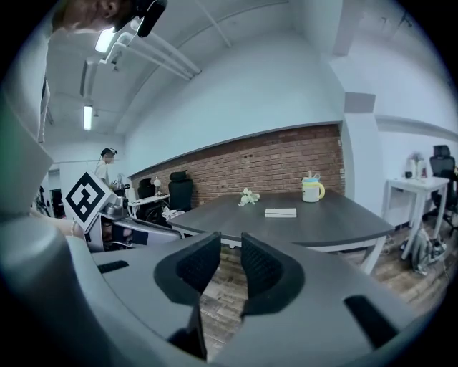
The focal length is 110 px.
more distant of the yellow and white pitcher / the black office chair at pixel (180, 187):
The black office chair
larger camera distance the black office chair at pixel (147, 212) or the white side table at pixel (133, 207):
The black office chair
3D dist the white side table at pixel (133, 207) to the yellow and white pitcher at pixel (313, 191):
2.23 meters
